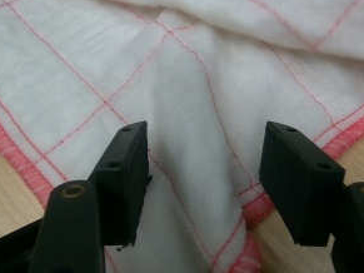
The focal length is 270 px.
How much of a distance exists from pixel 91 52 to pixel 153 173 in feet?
0.264

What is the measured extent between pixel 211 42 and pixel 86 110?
0.224ft

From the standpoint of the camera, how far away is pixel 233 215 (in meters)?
0.089

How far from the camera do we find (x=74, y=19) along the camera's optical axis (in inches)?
5.96

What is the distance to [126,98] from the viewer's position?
12.7 centimetres

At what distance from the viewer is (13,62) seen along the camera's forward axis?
139 millimetres

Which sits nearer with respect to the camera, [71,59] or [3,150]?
[3,150]

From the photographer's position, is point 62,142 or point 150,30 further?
point 150,30

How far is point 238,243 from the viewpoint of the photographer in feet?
0.285

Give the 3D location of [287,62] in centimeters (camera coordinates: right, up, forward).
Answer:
(4.9, 3.4, 12.5)

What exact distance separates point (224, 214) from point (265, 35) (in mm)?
88

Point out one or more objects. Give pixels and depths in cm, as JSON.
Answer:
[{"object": "cloth", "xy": [189, 108], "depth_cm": 10.7}]

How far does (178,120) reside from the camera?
10.5 centimetres

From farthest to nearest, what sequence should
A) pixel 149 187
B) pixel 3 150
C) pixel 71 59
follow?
pixel 71 59
pixel 3 150
pixel 149 187

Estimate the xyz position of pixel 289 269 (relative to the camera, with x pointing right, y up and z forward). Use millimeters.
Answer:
(37, -46, 95)

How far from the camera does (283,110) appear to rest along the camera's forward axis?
10.8 cm

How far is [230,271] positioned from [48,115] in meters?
0.100

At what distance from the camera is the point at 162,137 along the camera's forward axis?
0.104m
